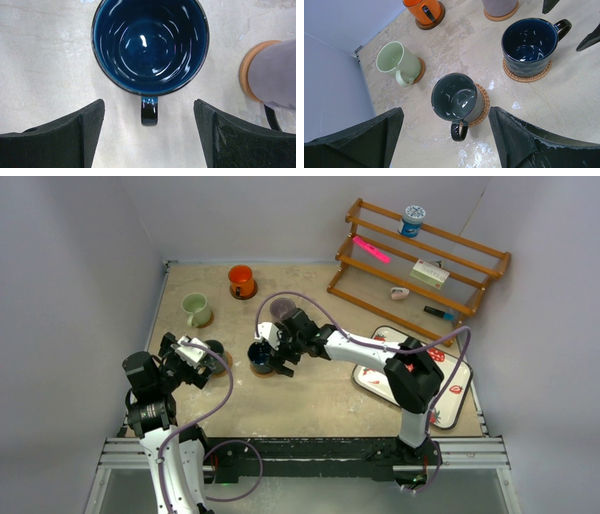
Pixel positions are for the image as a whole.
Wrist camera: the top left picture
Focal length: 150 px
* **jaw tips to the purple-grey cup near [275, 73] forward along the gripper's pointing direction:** 3.1 centimeters.
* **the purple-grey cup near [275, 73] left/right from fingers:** Right 13.7 centimeters.
